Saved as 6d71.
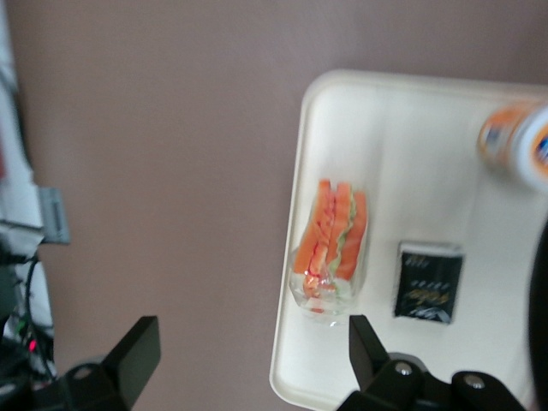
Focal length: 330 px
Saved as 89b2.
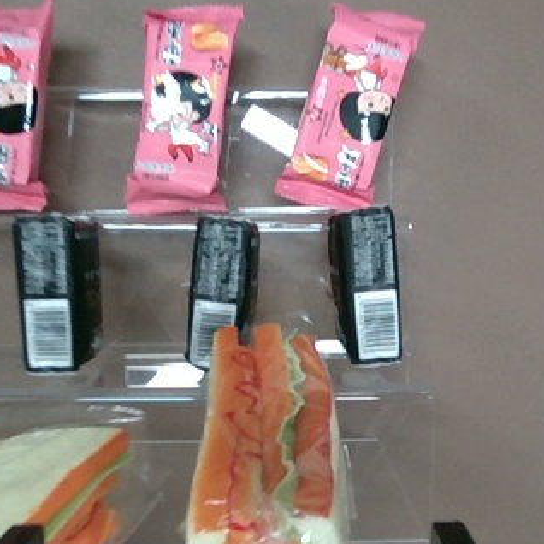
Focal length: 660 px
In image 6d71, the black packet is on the right.
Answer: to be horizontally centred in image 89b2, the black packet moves right.
